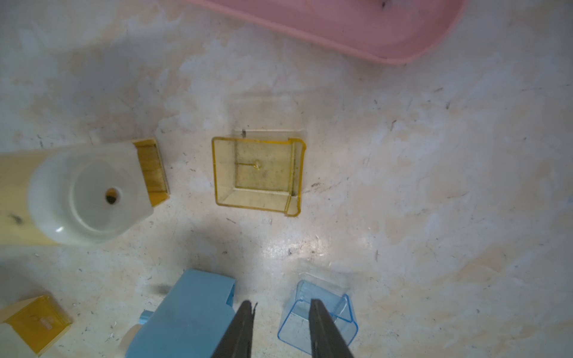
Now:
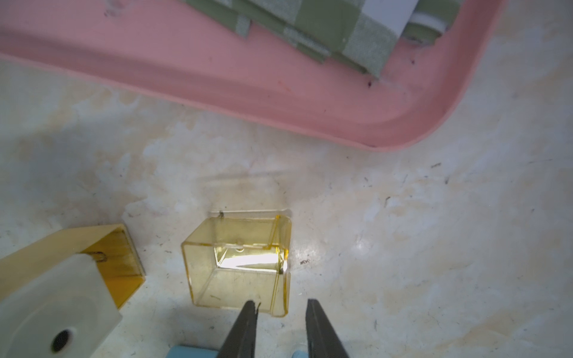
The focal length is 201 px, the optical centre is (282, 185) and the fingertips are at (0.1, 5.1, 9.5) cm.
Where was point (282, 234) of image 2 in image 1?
[297, 154]
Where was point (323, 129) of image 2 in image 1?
[341, 44]
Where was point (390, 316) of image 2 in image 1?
[391, 246]
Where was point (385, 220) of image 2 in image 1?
[390, 144]
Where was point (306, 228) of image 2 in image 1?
[319, 150]
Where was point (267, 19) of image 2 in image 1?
out of view
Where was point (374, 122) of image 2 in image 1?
[385, 41]
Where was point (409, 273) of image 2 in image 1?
[410, 200]
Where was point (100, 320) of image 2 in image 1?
[139, 199]
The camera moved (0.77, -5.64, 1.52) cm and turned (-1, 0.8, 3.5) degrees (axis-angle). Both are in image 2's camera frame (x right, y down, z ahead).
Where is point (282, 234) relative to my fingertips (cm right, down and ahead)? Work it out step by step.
In image 1: (297, 154)
Lens distortion: small
With the camera's turn undone = (297, 154) rotated by (1, -0.8, -3.5) degrees = (292, 150)
Parallax in y = 150 - 234 = -84 px
Pixels from centre = 150 - 185 = -35 px
Depth = (focal length · move down - pixels from centre · move ahead) / parallax = (201 · (-5.64) - (-35) · 1.52) / (-84) = (-1133.64 - (-53.2)) / (-84) = -1080.44 / (-84) = 12.9 cm
Right of the camera ≈ 0.0 cm
Down from the camera ≈ 2.9 cm
From the fingertips = (right, down, depth) - fingertips = (0.0, 2.9, 12.9) - (0.1, 5.1, 9.5) = (-0.1, -2.2, 3.4) cm
Between the fingers? no
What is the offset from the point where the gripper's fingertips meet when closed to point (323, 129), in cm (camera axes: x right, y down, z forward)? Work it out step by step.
In image 1: (341, 44)
Lens distortion: small
With the camera's turn undone = (341, 44) rotated by (1, -0.8, -3.5) degrees = (330, 36)
Parallax in y = 36 - 129 = -93 px
Pixels from centre = 36 - 185 = -149 px
Depth = (focal length · move down - pixels from centre · move ahead) / parallax = (201 · (-5.64) - (-149) · 1.52) / (-93) = (-1133.64 - (-226.48)) / (-93) = -907.16 / (-93) = 9.8 cm
Right of the camera ≈ 2.0 cm
Down from the camera ≈ -2.5 cm
From the fingertips = (right, down, depth) - fingertips = (2.0, -2.5, 9.8) - (0.1, 5.1, 9.5) = (1.9, -7.6, 0.3) cm
Between the fingers? no
